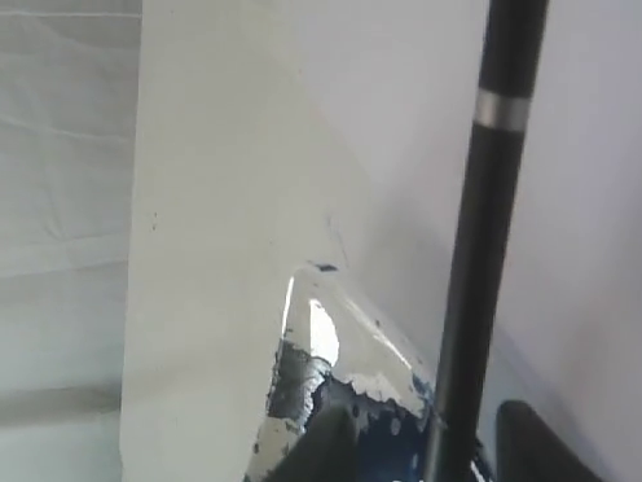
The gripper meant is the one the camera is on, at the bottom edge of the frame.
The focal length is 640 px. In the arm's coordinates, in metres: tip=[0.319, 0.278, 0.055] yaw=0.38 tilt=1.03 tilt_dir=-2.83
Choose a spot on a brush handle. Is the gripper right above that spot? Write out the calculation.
Brush handle: pixel (514, 20)
Going straight down, the gripper lands at: (610, 400)
Offset right in the picture: about 0.003 m
Offset up in the picture: about 0.078 m
Picture right, in the arm's axes = (cos(yaw), sin(yaw)) = (cos(0.38), sin(0.38)) = (0.929, 0.371)
Picture up, in the arm's axes = (-sin(yaw), cos(yaw)) = (-0.371, 0.929)
Move = offset right * picture right + offset up * picture up = 0.003 * (0.929, 0.371) + 0.078 * (-0.371, 0.929) = (-0.026, 0.074) m
Goal = tip + move = (0.319, 0.278) + (-0.026, 0.074) = (0.293, 0.352) m
Distance to move = sqrt((-0.026)^2 + 0.074^2) = 0.078 m
Lined up (within 0.02 m)? 0.078 >= 0.02, so no
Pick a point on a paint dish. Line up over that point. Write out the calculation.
Paint dish: pixel (344, 356)
Going straight down, the gripper lands at: (610, 400)
Offset right in the picture: about -0.117 m
Offset up in the picture: about -0.032 m, after correcting for the viewing angle (in raw pixels, the point is above the landing spot)
Picture right, in the arm's axes = (cos(yaw), sin(yaw)) = (cos(0.38), sin(0.38)) = (0.929, 0.371)
Picture up, in the arm's axes = (-sin(yaw), cos(yaw)) = (-0.371, 0.929)
Move = offset right * picture right + offset up * picture up = -0.117 * (0.929, 0.371) + (-0.032) * (-0.371, 0.929) = (-0.097, -0.073) m
Goal = tip + move = (0.319, 0.278) + (-0.097, -0.073) = (0.222, 0.205) m
Distance to move = sqrt((-0.097)^2 + (-0.073)^2) = 0.121 m
Lined up to begin with (within 0.02 m)? 0.121 >= 0.02, so no
